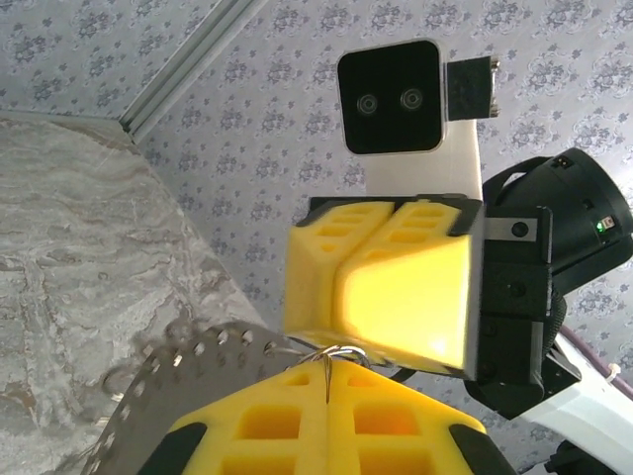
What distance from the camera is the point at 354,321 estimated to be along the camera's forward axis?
8.7 cm

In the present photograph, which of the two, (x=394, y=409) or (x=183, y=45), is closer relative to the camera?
(x=394, y=409)

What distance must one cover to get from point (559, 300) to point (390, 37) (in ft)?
1.784

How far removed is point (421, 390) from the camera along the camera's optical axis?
0.754 m

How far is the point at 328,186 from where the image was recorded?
72.0 centimetres

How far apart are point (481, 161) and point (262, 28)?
0.447m

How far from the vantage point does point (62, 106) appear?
2.094 ft

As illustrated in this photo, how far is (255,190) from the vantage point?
76.4 centimetres

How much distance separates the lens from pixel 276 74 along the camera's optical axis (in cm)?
70.1

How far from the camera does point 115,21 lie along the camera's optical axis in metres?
0.558

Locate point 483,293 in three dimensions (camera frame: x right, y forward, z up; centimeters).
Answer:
(6.2, 14.9, -2.1)

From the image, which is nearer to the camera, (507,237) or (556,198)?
(507,237)

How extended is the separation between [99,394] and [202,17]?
0.610 meters

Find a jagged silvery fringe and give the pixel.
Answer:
(179, 369)

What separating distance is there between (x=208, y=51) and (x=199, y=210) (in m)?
0.305

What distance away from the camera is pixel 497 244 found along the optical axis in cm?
15.3

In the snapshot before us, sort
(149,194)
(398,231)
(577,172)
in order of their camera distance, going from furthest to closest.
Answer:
(149,194), (577,172), (398,231)

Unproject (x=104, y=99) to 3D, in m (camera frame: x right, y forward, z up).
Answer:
(-0.391, 0.693, 0.250)
